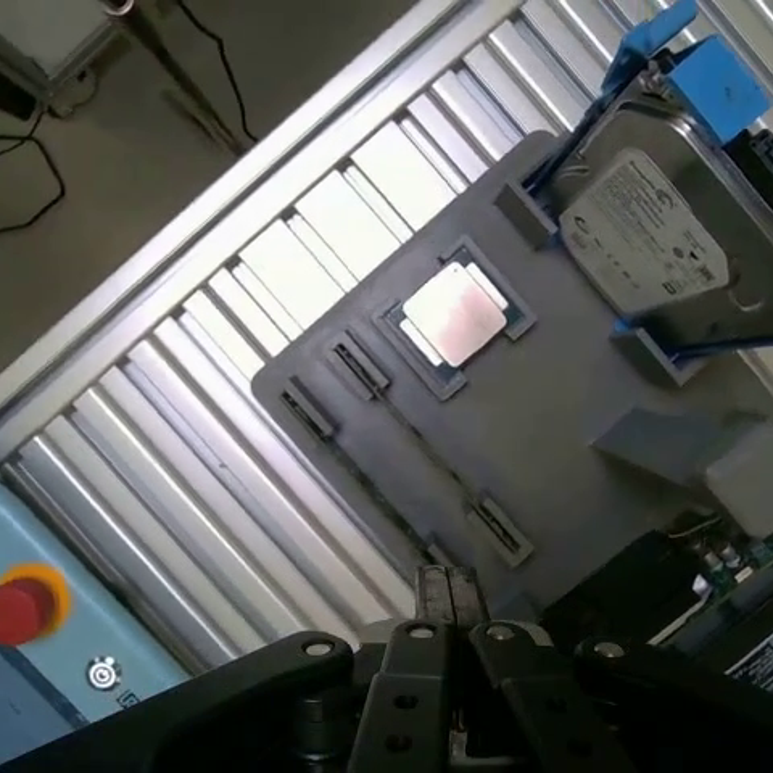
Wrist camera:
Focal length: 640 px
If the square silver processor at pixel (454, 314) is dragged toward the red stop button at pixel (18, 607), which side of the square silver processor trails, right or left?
Right

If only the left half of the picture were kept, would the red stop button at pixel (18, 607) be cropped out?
No

